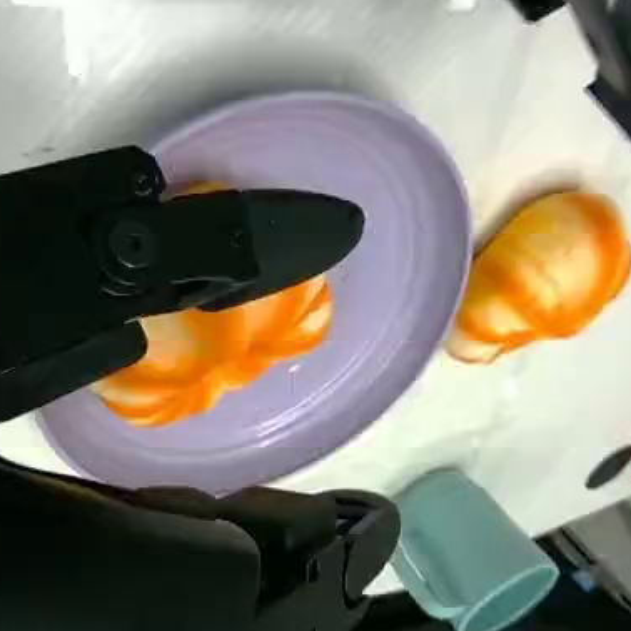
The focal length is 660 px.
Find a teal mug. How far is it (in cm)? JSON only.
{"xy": [463, 560], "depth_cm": 42.0}
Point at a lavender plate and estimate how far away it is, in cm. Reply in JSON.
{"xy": [341, 144], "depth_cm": 24.4}
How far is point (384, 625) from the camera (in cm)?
94.2
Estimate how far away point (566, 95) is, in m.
0.290
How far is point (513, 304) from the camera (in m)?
0.322
